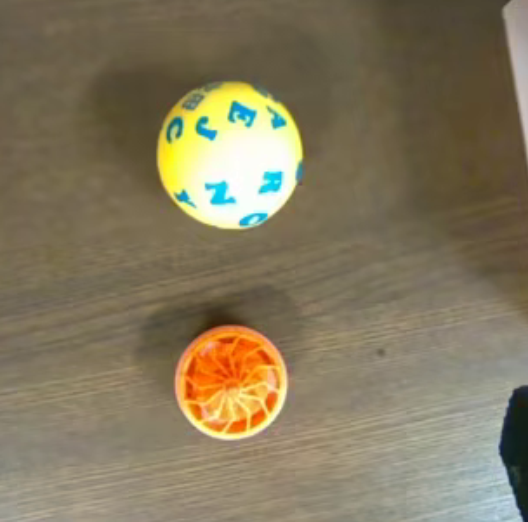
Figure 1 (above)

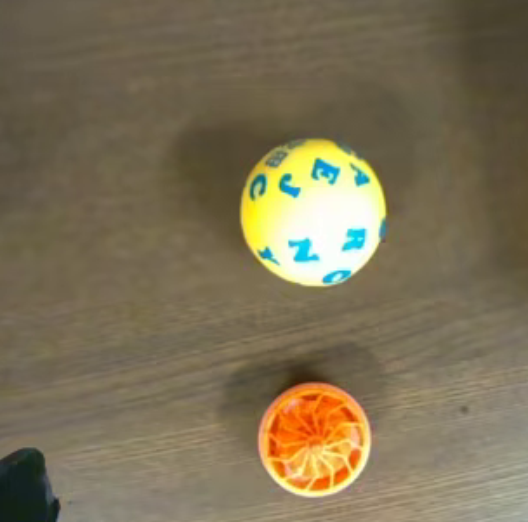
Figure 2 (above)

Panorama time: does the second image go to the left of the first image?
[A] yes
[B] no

A

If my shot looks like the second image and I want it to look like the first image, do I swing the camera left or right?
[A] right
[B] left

A

